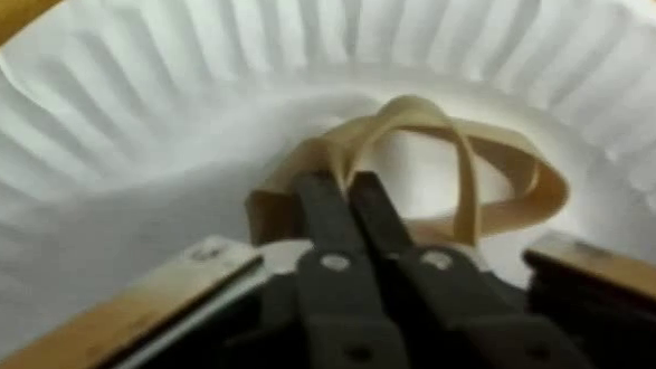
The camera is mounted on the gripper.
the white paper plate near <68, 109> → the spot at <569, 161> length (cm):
11.0
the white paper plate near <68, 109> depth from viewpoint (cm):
16.5
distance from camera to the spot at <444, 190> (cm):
19.1
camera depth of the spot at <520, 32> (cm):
17.5
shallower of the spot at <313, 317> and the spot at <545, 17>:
spot at <313, 317>
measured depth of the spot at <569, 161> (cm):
19.1
